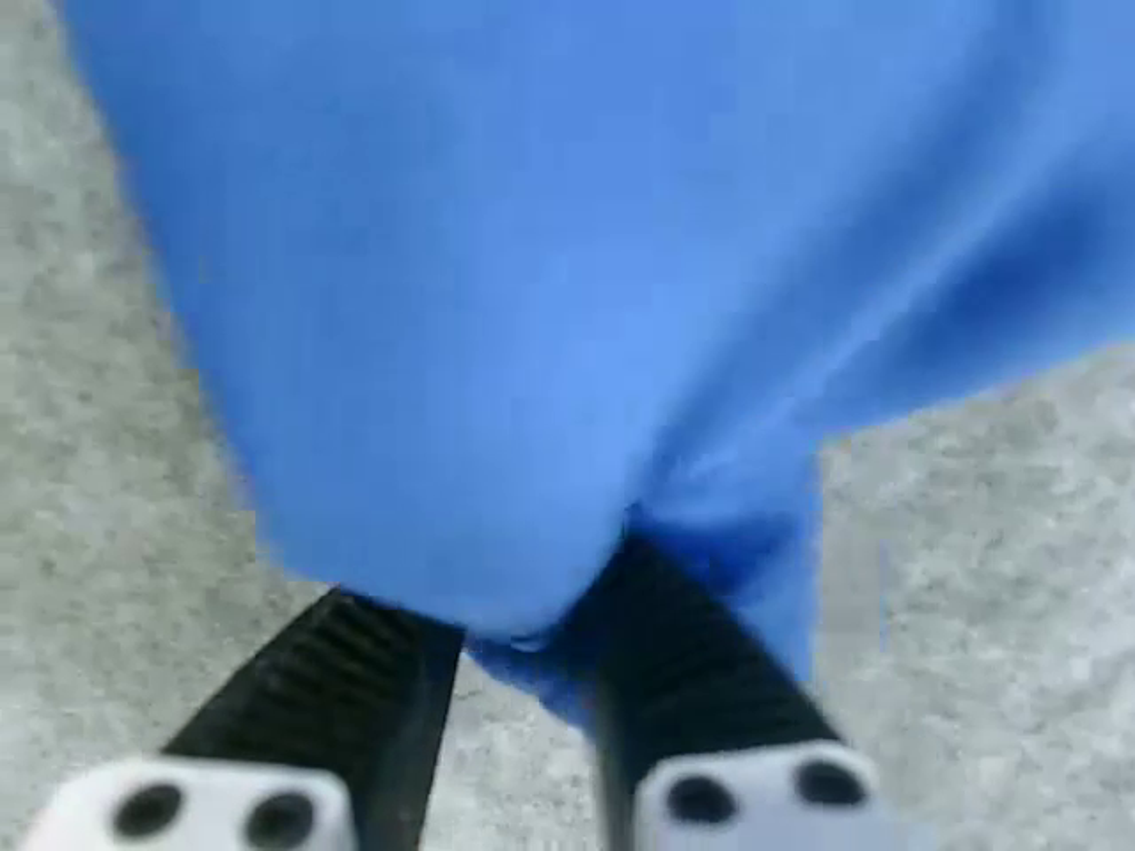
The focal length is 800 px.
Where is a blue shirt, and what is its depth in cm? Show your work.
Location: (534, 320)
Opposite edges: (188, 340), (1109, 340)
Size in pixels = 1109 − 188 = 921 px
True size ≈ 11.8 cm
Distance from the camera = focal length × true size / size in pixels = 800 × 11.8 / 921 = 10.2 cm
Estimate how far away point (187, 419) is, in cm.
12.6
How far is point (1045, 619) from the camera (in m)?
0.132
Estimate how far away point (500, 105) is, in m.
0.089
